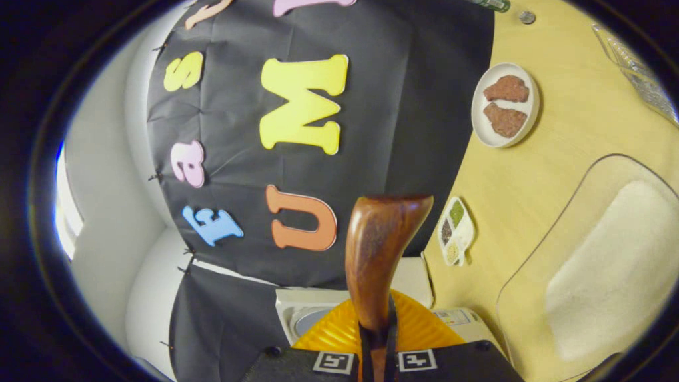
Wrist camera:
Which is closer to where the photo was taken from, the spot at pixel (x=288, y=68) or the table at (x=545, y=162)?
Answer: the table at (x=545, y=162)
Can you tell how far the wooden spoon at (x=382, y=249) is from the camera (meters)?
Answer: 0.076 meters
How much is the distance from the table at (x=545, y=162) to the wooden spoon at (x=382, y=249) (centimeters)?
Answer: 34.6 centimeters
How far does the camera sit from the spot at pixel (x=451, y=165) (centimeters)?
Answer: 63.4 centimeters
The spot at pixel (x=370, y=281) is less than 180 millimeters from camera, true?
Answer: yes
